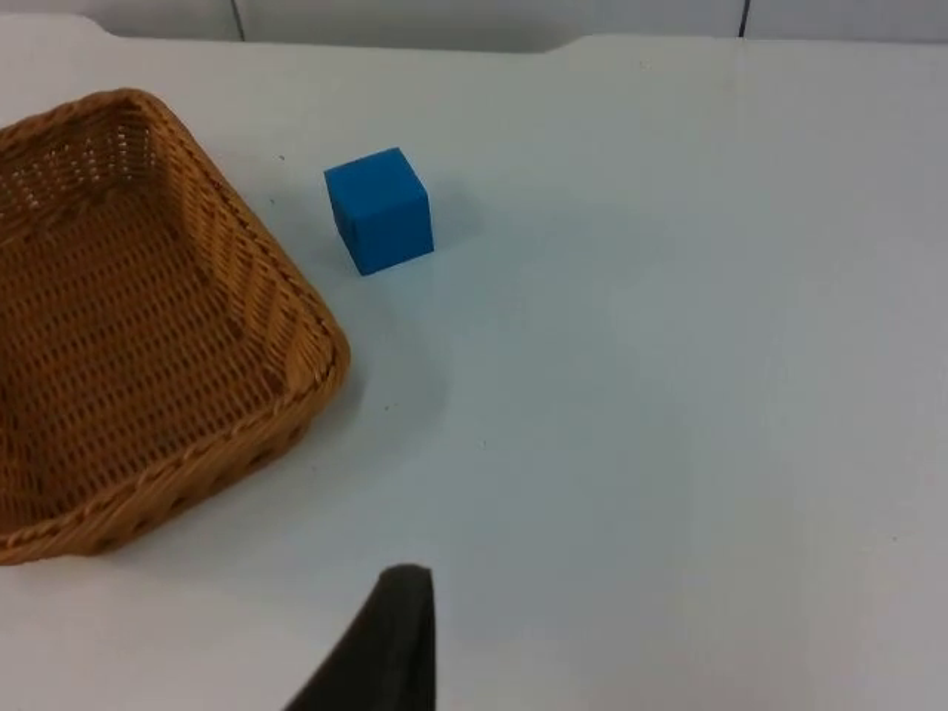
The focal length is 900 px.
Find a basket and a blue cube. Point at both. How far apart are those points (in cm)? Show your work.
Basket: at (172, 354), depth ≈ 52.4 cm
Blue cube: at (376, 193), depth ≈ 53.7 cm
Offset across the image ≈ 15.1 cm
Depth offset = 53.7 - 52.4 = 1.3 cm
Straight-line distance = sqrt(offset across the image^2 + depth offset^2) = sqrt(15.1^2 + 1.3^2) = 15.2 cm
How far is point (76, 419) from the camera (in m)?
0.500
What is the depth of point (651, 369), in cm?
51.2
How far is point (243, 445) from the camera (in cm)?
42.5
